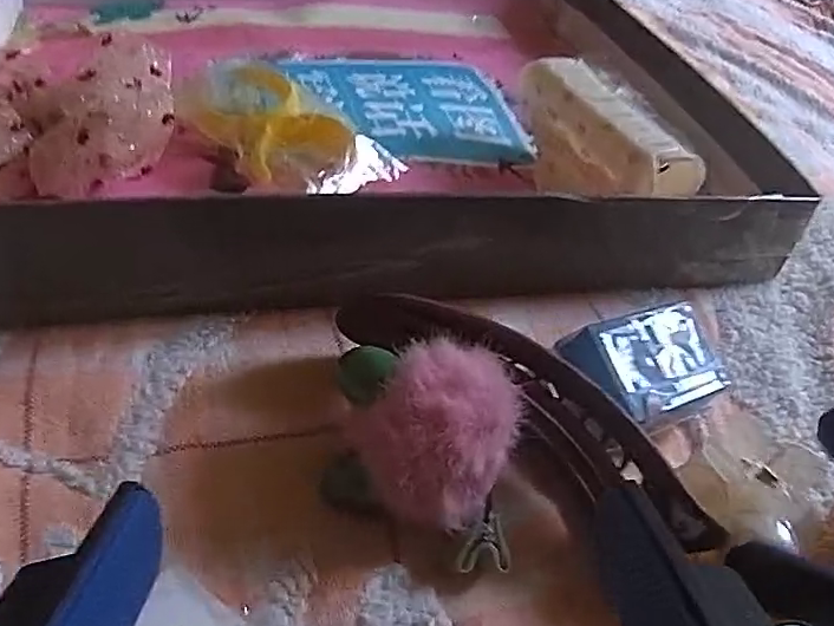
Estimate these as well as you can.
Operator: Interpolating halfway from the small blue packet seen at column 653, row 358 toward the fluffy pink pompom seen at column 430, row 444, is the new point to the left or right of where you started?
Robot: left
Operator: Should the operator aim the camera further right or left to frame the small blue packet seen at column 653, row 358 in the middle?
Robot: right
